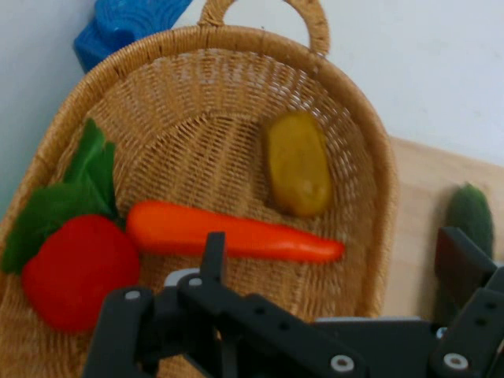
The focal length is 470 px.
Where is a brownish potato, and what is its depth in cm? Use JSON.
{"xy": [298, 164], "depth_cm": 38.4}
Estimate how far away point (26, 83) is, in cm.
54.2
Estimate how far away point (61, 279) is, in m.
0.326
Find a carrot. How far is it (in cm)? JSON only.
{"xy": [236, 234], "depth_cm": 38.1}
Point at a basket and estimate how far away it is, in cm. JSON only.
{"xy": [197, 87], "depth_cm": 44.2}
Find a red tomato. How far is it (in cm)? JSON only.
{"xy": [75, 272], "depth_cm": 32.8}
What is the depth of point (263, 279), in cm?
39.9
